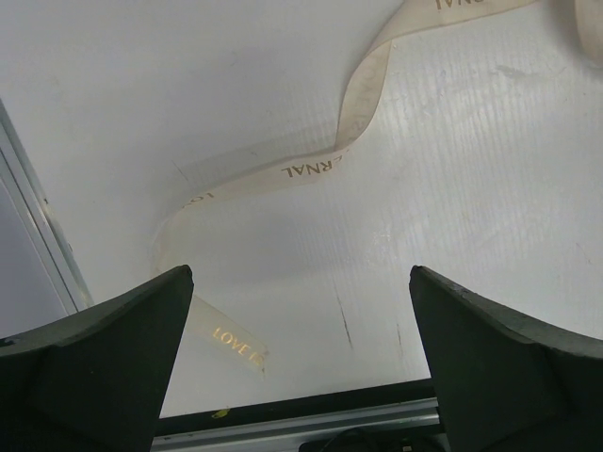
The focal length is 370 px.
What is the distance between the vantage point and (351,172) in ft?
0.86

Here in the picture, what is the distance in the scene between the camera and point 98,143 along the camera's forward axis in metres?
0.27

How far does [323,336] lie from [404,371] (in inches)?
3.01

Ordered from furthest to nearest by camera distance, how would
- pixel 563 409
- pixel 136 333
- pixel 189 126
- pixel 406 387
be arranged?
pixel 406 387, pixel 189 126, pixel 136 333, pixel 563 409

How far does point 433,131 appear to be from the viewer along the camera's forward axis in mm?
250

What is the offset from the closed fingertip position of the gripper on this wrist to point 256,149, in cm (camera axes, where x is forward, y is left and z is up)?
(11.5, 3.2, 7.6)

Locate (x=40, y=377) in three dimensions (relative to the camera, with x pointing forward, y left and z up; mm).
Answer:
(65, 47, -26)

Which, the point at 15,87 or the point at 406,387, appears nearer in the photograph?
the point at 15,87

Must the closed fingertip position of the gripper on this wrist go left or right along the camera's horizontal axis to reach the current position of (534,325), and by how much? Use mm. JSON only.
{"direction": "right", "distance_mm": 56}

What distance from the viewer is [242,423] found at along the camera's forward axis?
0.36 meters

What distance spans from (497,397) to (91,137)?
0.30 meters

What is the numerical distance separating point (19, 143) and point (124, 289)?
0.454 ft

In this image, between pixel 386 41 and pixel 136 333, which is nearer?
pixel 136 333

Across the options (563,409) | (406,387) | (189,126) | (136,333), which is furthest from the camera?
(406,387)

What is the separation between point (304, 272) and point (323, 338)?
0.06 metres

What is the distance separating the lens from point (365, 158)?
0.26 meters

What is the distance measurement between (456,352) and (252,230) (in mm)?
200

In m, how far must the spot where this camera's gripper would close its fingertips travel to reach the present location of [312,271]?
0.14

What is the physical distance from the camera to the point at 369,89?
0.24 meters

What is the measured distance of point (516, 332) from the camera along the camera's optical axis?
80mm

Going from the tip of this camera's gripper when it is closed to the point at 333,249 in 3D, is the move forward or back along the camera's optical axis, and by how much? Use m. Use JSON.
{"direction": "forward", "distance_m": 0.134}

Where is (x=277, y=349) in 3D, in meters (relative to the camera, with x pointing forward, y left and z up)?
(0.317, 0.022, -0.101)

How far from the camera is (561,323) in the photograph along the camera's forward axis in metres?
0.29

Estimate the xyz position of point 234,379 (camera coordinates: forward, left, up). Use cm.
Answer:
(33.0, 6.2, -13.3)

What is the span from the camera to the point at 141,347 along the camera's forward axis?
10.4 cm

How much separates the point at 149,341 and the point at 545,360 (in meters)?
0.10
